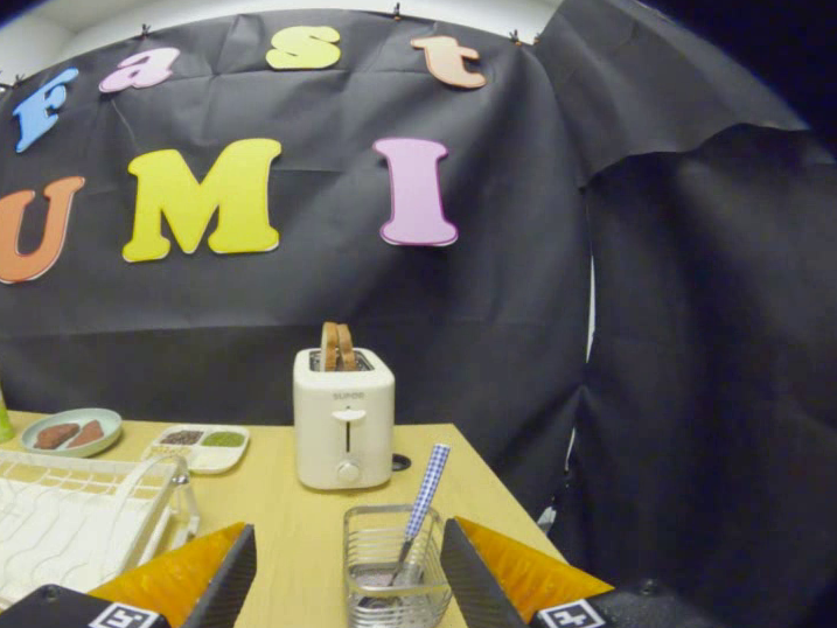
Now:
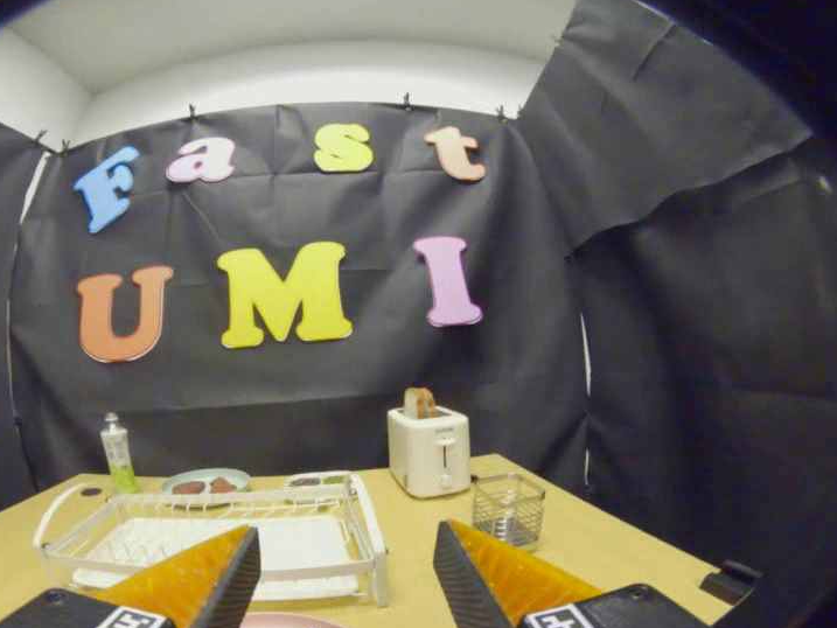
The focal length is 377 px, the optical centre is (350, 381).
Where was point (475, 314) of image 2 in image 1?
[448, 235]
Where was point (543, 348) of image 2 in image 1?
[534, 291]
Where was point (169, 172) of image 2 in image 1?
[103, 84]
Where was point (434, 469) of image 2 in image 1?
[332, 452]
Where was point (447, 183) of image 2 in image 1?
[432, 88]
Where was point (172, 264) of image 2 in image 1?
[85, 173]
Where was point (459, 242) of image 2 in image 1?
[437, 147]
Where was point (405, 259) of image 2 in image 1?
[361, 161]
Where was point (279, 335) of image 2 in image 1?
[188, 246]
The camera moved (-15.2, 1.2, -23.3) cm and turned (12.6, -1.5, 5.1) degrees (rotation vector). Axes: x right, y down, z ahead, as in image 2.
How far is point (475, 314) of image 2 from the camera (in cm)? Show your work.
Same point in image 1: (448, 235)
Lens distortion: too large to triangulate
Depth ≈ 99.8 cm
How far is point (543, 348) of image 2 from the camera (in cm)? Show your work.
Same point in image 1: (534, 291)
Lens distortion: too large to triangulate
Depth ≈ 100.2 cm
